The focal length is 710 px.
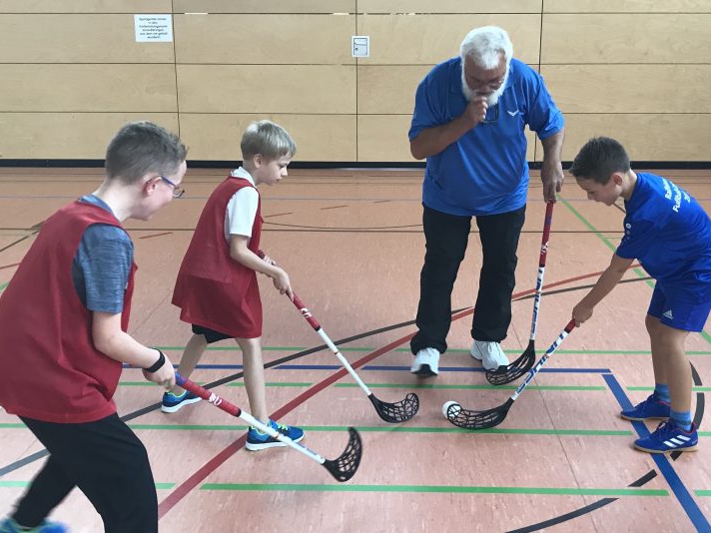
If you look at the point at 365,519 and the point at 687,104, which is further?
the point at 687,104

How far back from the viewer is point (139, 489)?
1.75m

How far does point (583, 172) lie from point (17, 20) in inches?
315

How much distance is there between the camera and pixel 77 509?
7.57 feet

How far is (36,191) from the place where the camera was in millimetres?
7479

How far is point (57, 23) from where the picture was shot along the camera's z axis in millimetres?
8426

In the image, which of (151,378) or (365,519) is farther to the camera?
(365,519)

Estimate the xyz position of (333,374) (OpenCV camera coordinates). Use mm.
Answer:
(-105, 504, 3312)

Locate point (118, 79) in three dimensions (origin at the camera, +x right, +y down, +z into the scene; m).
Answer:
(-2.87, -2.26, 8.58)

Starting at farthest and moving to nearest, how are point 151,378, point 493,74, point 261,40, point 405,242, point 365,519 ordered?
point 261,40
point 405,242
point 493,74
point 365,519
point 151,378

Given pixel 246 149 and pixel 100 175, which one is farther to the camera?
pixel 100 175

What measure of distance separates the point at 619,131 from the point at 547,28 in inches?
59.5

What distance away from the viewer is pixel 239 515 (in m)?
2.30

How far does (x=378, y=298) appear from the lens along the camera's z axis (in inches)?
170

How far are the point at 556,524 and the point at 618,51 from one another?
7.38 metres

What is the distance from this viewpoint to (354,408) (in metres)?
3.02

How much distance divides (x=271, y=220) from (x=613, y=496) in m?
4.37

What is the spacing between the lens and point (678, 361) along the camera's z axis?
2.62 meters

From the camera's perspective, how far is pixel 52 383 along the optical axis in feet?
5.30

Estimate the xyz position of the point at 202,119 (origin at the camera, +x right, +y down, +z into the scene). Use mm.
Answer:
(-1879, -1805, 8708)

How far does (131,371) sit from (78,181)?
537cm

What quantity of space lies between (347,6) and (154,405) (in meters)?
6.50

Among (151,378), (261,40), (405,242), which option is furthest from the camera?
(261,40)
